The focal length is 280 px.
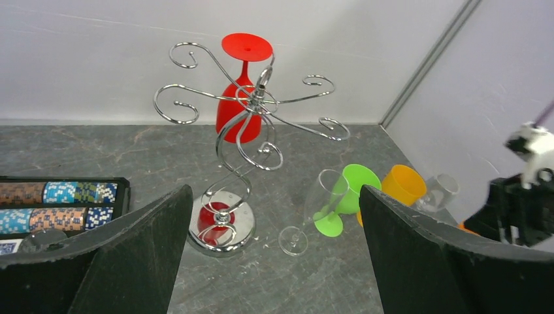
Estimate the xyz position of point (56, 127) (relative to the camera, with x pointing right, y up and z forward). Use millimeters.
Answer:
(-501, 67, 622)

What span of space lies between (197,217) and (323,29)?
54.3 cm

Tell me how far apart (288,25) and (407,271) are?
68.1cm

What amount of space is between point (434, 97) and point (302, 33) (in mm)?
499

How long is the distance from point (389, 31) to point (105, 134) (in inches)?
30.78

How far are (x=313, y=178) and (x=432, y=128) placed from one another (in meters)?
0.46

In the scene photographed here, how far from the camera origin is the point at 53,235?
16.65 inches

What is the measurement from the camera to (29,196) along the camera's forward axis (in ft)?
1.47

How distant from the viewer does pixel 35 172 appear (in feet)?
1.77

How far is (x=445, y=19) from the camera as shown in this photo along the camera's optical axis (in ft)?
2.67

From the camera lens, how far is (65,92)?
61.4 centimetres

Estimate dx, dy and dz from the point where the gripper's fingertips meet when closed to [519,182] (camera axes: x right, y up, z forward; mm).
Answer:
(322, -14, 227)

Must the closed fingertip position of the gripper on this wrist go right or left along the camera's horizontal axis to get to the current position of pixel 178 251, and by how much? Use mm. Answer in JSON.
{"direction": "left", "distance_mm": 45}

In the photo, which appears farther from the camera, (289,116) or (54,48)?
(289,116)

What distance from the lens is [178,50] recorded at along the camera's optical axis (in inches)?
24.86

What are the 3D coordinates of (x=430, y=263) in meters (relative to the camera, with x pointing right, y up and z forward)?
(0.043, -0.030, 0.081)

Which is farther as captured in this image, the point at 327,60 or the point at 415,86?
the point at 415,86

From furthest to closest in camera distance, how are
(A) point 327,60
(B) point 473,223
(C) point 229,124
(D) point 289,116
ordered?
(D) point 289,116 → (A) point 327,60 → (B) point 473,223 → (C) point 229,124

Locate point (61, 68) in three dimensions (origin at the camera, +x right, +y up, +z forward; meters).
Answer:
(-0.455, 0.184, 0.576)

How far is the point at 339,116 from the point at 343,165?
0.23m

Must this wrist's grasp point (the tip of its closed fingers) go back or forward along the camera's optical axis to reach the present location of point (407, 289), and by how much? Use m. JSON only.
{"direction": "back", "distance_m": 0.054}

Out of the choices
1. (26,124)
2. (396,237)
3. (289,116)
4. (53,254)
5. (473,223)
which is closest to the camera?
(53,254)

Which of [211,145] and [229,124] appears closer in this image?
[229,124]

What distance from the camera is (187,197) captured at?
0.461 ft

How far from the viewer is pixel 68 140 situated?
1.996 feet

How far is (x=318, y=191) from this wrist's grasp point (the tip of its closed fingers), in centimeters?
32.6

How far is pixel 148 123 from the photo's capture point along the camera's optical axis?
0.71m
